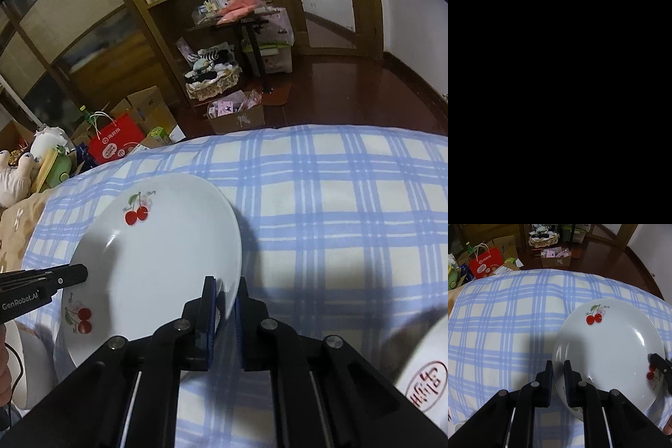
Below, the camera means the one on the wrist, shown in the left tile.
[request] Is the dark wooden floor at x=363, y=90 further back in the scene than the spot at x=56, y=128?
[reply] Yes.
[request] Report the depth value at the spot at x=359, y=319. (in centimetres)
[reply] 10.8 cm or so.
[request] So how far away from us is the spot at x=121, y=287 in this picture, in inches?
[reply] 6.8 in from the camera.
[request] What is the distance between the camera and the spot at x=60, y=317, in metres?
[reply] I'd estimate 0.189 m.
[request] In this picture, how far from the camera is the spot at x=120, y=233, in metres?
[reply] Roughly 0.202 m from the viewpoint.
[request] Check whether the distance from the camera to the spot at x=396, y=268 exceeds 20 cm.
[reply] No.
